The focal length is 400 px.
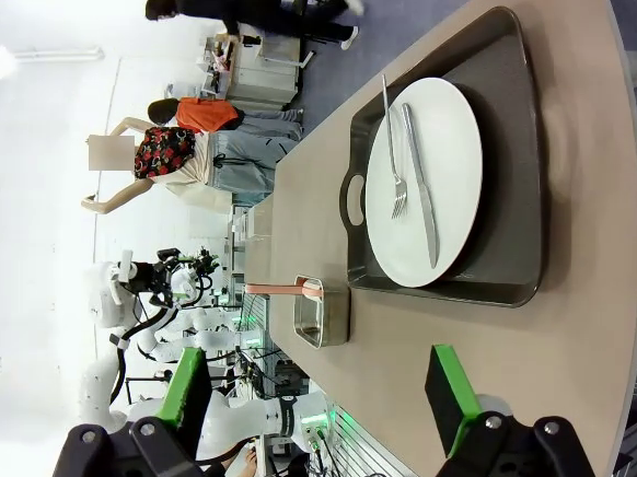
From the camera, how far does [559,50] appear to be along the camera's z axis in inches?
11.15

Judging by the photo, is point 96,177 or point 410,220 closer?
point 410,220

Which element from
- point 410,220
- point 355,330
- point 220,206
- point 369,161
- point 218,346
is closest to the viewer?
point 410,220

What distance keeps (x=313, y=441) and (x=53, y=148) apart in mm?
5045

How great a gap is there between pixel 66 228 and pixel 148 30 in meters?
2.780

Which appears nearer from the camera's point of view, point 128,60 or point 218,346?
point 218,346

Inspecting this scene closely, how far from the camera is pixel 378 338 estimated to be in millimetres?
590

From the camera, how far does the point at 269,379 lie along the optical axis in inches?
86.38

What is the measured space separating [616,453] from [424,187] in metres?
0.358

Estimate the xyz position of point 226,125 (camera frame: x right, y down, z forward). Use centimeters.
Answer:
(-100.4, -123.1, 412.0)

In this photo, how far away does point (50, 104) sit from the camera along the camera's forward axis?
4.266 metres

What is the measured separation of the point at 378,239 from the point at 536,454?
0.486 metres

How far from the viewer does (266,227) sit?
7.538 feet

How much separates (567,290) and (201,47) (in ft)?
18.672

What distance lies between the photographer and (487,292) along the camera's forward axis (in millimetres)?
354

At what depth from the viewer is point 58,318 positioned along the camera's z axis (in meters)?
4.277

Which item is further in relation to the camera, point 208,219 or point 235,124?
point 208,219

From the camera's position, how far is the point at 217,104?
4071mm

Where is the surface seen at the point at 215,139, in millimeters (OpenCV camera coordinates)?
(-526, -505, 1936)

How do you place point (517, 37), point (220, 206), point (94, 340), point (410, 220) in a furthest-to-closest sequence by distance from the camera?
1. point (94, 340)
2. point (220, 206)
3. point (410, 220)
4. point (517, 37)

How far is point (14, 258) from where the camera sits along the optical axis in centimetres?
404.0

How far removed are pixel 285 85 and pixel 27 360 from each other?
15.628 ft

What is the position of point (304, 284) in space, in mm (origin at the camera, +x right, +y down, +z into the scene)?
(-27, 90, 767)
